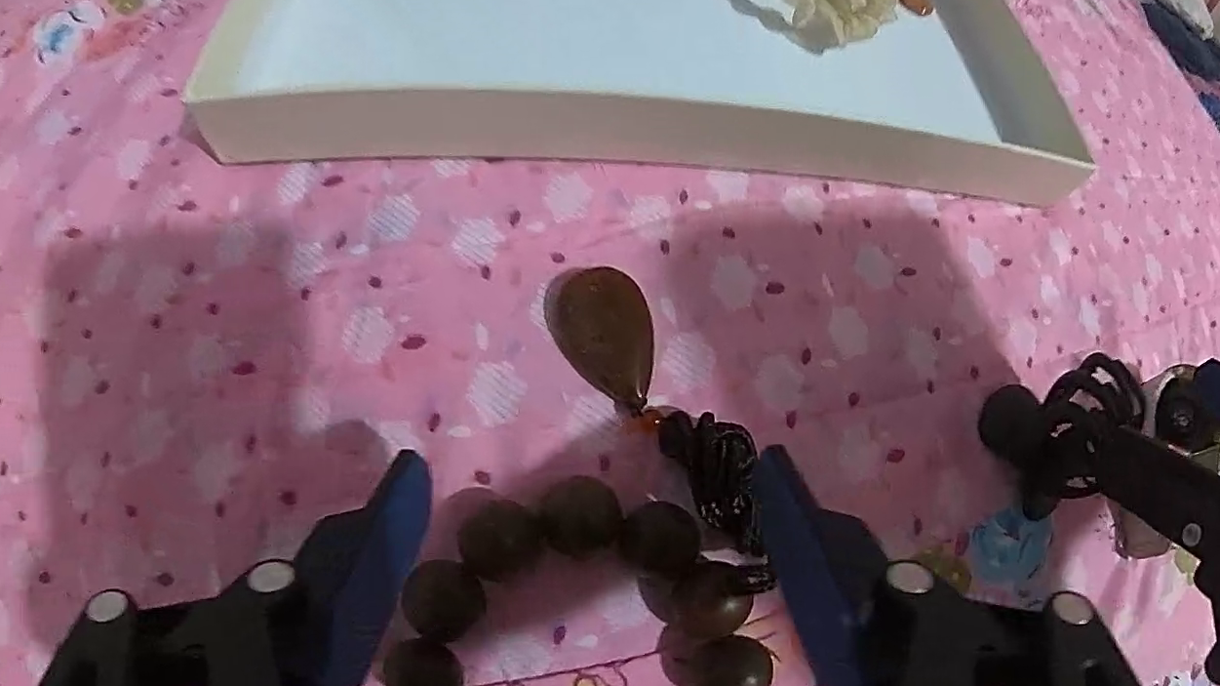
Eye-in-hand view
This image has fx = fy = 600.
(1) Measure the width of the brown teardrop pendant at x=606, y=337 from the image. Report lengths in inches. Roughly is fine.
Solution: approx. 1 inch
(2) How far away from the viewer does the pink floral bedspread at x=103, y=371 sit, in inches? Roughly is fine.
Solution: approx. 5 inches
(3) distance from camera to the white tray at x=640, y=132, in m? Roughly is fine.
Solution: approx. 0.17 meters
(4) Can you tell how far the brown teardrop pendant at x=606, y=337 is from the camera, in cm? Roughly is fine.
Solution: approx. 15 centimeters
